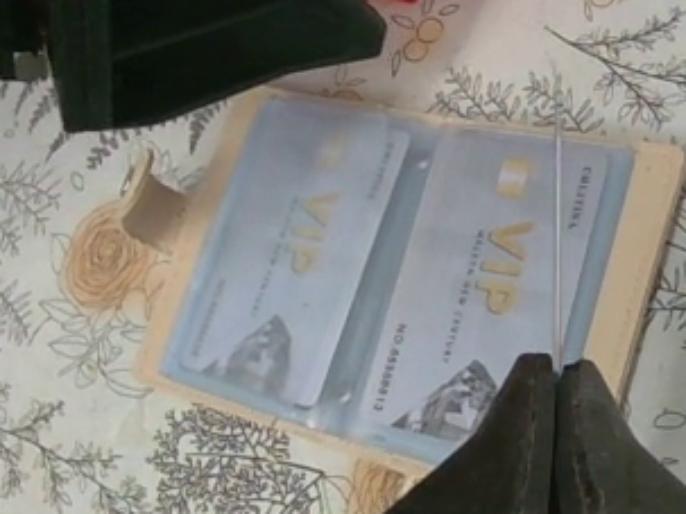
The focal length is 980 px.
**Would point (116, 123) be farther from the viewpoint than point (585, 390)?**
Yes

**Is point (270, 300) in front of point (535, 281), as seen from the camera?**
No

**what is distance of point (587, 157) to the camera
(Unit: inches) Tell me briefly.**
I'd say 10.5 inches.

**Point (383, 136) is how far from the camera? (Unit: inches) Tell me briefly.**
Roughly 11.9 inches.

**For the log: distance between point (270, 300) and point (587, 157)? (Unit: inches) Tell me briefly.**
About 4.2 inches.

